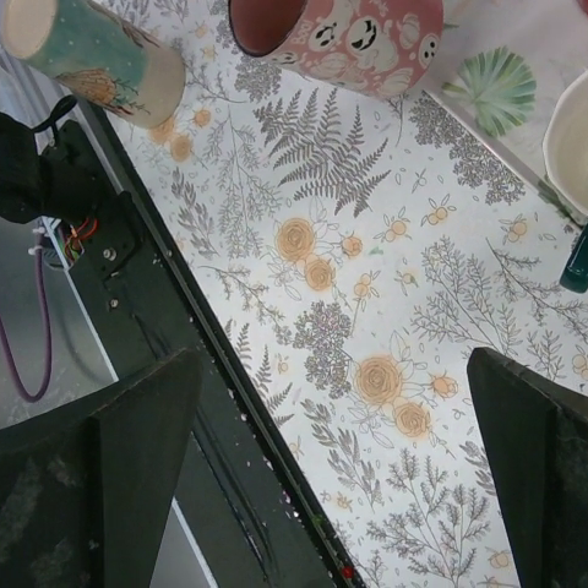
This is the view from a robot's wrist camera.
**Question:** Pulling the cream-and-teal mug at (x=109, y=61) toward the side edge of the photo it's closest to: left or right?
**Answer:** left

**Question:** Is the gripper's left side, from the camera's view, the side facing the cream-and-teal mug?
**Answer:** yes

